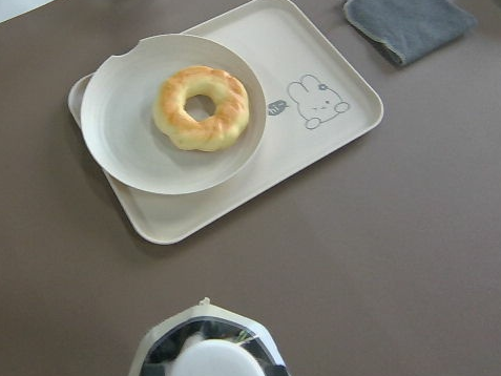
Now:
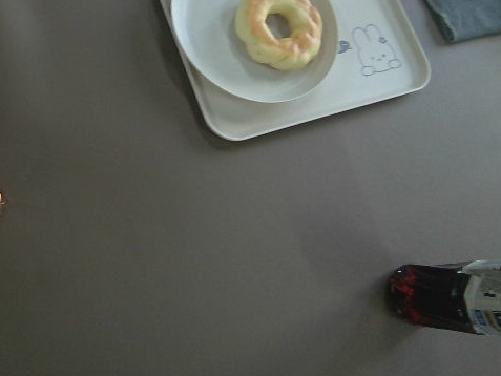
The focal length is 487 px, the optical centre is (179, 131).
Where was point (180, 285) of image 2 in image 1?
out of view
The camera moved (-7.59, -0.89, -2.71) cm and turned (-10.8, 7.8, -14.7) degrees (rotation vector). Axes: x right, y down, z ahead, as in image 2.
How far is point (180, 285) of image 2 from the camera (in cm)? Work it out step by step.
Match in image 1: out of view, so can't triangulate
Depth by eye ≈ 47.7 cm
